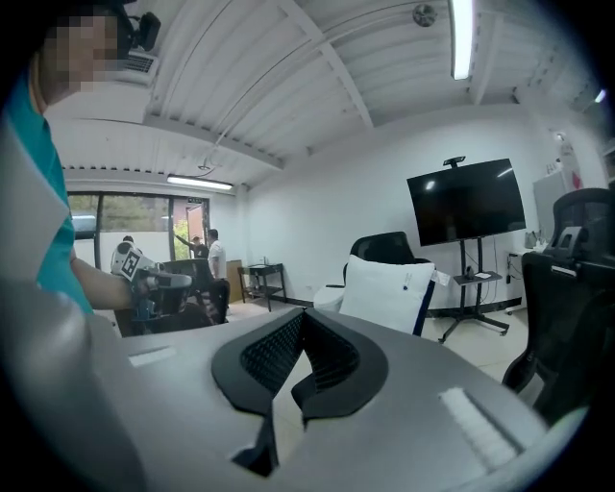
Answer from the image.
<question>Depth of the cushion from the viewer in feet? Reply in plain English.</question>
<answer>Measured from the camera, the cushion is 1.7 ft away.</answer>
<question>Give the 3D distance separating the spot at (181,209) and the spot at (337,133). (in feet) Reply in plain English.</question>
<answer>Measured in 3D, the distance from the spot at (181,209) to the spot at (337,133) is 11.8 ft.</answer>
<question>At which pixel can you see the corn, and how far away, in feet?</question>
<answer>I can't see the corn here.</answer>
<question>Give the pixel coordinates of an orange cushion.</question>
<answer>There isn't an orange cushion in this view.</answer>
